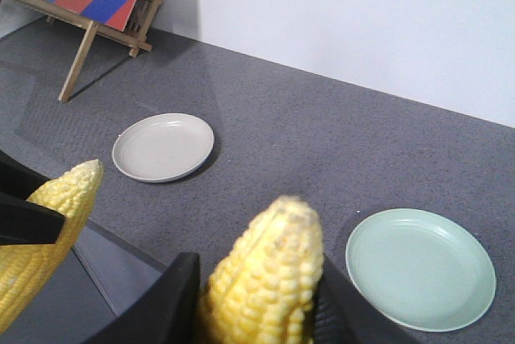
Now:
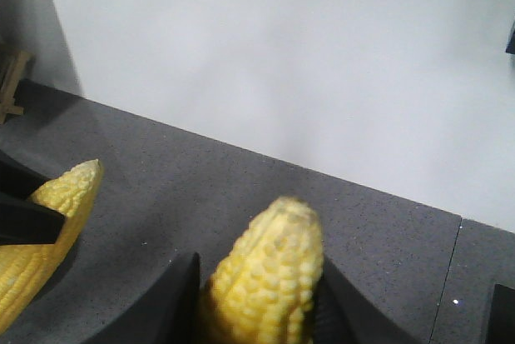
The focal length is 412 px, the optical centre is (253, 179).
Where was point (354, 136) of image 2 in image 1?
[457, 62]
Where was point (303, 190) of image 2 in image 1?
[403, 113]
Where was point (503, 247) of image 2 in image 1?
out of view
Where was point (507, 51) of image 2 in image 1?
out of view
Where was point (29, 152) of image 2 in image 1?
[162, 79]
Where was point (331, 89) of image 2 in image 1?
[443, 19]
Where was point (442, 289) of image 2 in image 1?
out of view
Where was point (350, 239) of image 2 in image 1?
[449, 148]
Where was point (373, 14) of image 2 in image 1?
out of view
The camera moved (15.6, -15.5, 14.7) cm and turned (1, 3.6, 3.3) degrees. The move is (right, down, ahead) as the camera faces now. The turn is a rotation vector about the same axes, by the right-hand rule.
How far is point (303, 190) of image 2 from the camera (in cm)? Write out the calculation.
Match in image 1: (403, 113)
Lens distortion: small
Corrected for the turn = (403, 113) rotated by (-1, -3.6, -3.3) degrees = (370, 114)
Shift in y = 114 − 190 = -76 px
Pixels from centre = 114 − 179 = -65 px
Depth = (focal length × move down − pixels from centre × move ahead) / shift = (412 × (-15.5) − (-65) × 14.7) / (-76) = (-6386 − (-955.5)) / (-76) = -5430.5 / (-76) = 71.5 cm
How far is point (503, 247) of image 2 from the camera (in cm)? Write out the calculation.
Match in image 1: out of view, so can't triangulate
Depth by eye ≈ 61.0 cm
